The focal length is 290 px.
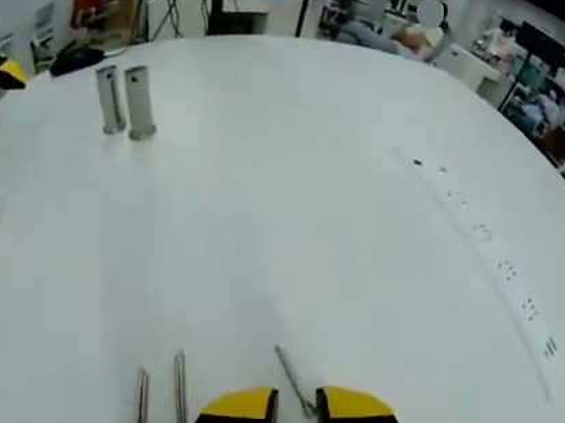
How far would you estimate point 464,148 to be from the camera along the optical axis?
339 mm

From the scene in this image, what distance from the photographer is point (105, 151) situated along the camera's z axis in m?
0.214

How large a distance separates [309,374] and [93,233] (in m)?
0.155

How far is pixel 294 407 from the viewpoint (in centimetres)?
10.9

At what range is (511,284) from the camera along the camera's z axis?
0.184 metres

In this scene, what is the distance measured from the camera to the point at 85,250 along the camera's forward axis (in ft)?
0.482

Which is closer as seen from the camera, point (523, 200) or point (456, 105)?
point (523, 200)

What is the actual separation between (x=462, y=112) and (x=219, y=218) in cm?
53.2

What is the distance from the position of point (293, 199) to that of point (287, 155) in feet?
0.171

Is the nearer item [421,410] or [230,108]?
[421,410]

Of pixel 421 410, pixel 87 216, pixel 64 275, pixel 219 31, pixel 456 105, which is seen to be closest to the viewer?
pixel 421 410

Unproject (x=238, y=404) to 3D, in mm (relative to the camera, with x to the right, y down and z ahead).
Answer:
(-16, 66, 83)

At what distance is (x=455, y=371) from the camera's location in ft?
0.420

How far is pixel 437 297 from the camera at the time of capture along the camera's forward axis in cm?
16.3

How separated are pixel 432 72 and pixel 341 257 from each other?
30.11 inches

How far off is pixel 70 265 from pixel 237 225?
0.110 m

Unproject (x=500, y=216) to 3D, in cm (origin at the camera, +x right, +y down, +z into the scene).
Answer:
(23.2, -0.5, 24.7)

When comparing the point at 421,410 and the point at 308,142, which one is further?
the point at 308,142

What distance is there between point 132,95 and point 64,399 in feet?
0.709

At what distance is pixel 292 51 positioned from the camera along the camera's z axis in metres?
0.486

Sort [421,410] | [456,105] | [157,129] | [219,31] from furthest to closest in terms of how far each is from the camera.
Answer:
1. [219,31]
2. [456,105]
3. [157,129]
4. [421,410]

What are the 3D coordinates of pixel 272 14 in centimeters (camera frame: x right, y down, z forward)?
(-7.0, -137.0, 164.4)

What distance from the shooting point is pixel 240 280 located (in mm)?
151
